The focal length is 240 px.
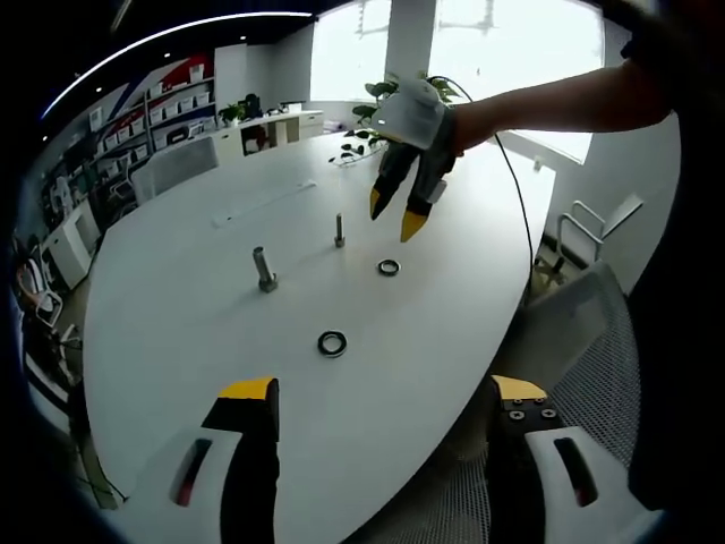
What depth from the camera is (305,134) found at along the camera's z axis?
287.7 centimetres

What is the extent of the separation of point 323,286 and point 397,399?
0.191 m

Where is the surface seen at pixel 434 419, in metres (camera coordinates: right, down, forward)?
(0.061, 0.148, 0.214)

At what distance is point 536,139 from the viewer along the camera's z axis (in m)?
1.616

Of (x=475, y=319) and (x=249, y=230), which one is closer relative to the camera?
(x=475, y=319)

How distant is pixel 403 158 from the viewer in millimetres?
284

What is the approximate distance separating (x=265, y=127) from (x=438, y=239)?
394.8 cm

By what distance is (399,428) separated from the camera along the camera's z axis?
8.13 inches

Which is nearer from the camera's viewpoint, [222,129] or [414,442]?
[414,442]

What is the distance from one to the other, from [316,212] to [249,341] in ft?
1.067

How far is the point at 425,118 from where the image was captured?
198 millimetres

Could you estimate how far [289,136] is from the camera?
9.654 feet

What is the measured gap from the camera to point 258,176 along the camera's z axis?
2.256 ft

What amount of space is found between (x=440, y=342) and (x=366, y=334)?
0.092 metres

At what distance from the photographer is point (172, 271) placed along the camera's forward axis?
34.6cm

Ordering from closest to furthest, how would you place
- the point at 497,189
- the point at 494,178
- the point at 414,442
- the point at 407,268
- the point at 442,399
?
the point at 414,442 < the point at 442,399 < the point at 407,268 < the point at 497,189 < the point at 494,178

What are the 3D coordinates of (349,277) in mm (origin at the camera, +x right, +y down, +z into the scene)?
(-40, -1, 361)
